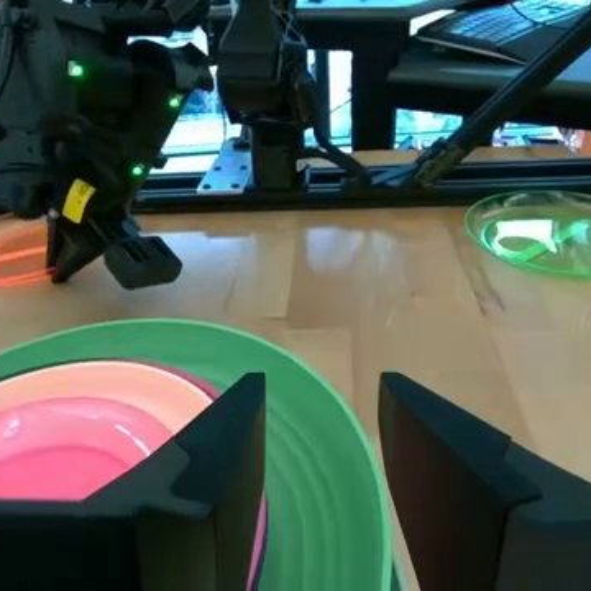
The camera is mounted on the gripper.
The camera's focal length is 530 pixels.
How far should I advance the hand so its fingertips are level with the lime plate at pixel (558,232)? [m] 0.368 metres.
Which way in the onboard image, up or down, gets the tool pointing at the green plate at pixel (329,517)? Down.
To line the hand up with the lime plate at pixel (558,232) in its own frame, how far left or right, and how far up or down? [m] Right 0.246 metres and down 0.048 metres.
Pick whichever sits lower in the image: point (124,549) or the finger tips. Point (124,549).
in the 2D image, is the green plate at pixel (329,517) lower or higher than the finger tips Lower.
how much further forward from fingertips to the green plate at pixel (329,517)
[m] 0.082 metres.
